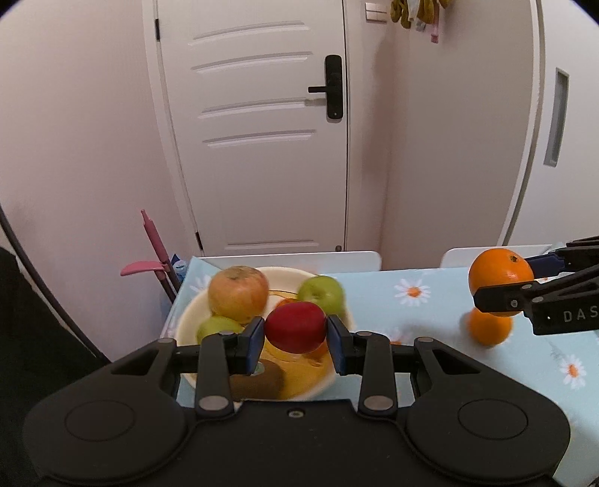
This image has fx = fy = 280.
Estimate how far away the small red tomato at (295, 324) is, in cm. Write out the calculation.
Real size ≈ 2.8 cm
Opposite edges: (294, 353), (296, 301)
Size in the image = √((296 − 294)² + (353 − 301)²) = 52 px
Distance from the camera = focal length × real size / size in the image = 280 × 2.8 / 52 = 15.1 cm
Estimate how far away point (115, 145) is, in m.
0.763
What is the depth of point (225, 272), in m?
0.322
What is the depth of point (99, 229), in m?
0.719
